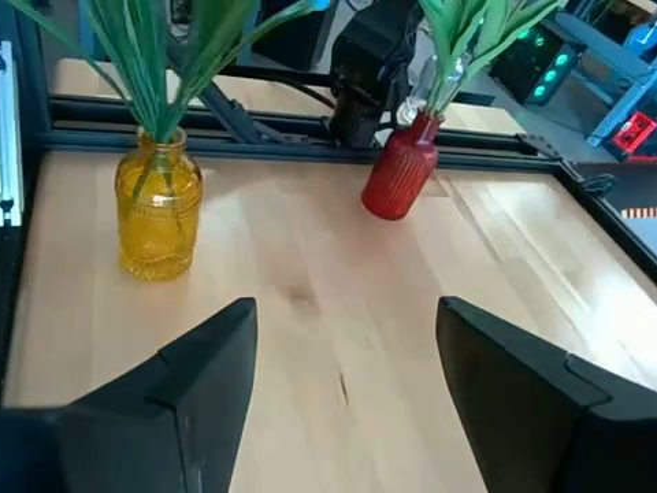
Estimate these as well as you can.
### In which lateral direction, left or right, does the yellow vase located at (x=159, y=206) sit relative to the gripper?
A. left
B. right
A.

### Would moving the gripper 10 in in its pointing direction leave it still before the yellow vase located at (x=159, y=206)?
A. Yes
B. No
B.

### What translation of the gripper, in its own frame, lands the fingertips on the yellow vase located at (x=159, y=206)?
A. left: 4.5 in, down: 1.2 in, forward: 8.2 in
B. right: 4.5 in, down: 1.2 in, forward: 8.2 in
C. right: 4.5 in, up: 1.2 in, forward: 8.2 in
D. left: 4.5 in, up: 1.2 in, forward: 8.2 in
A.

